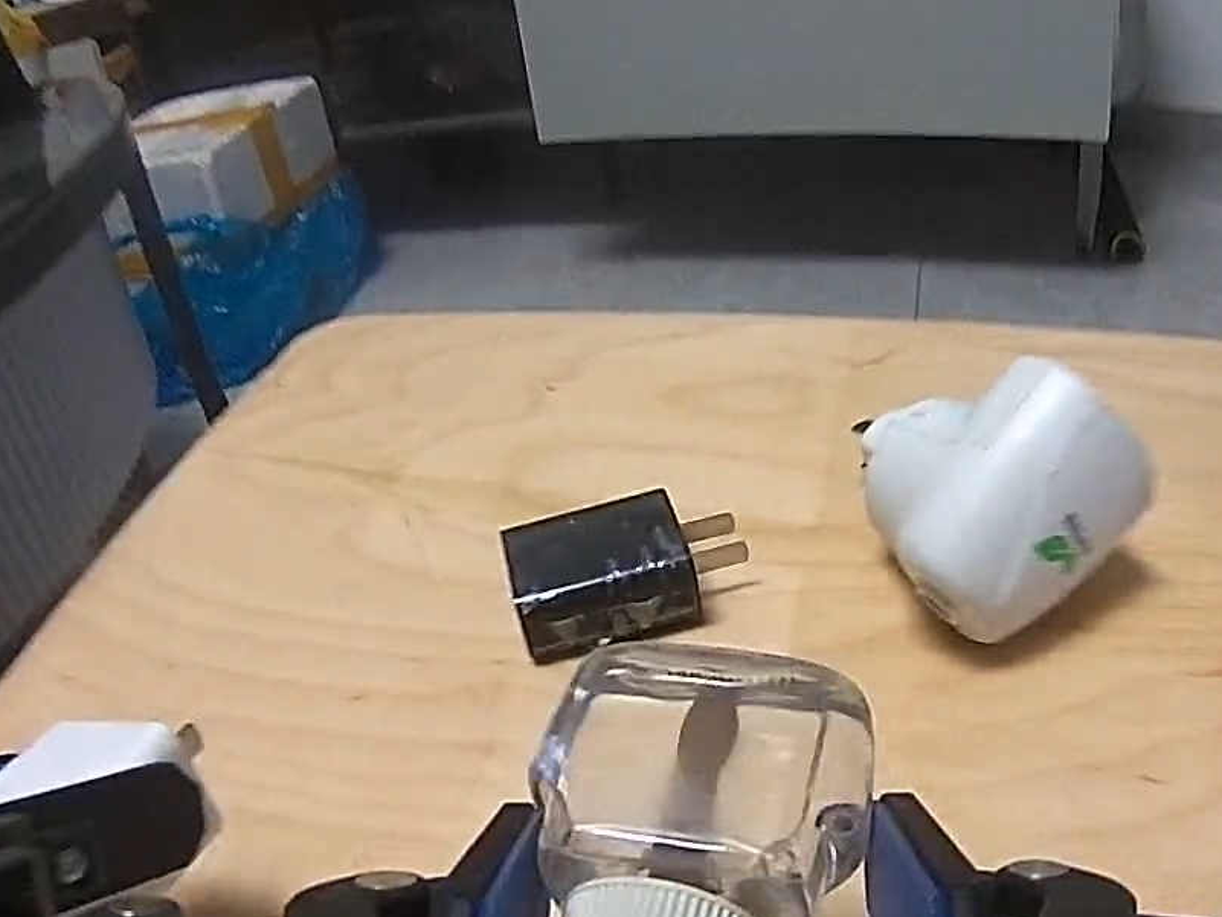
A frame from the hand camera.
To end up at the black charger seen at column 618, row 568, should the white plug adapter seen at column 1003, row 522 be nudged left or right? Answer: left
Assess: is the white plug adapter seen at column 1003, row 522 narrow enough for a finger spread of 10 cm? Write 1 for yes and 0 for no. Answer: 1
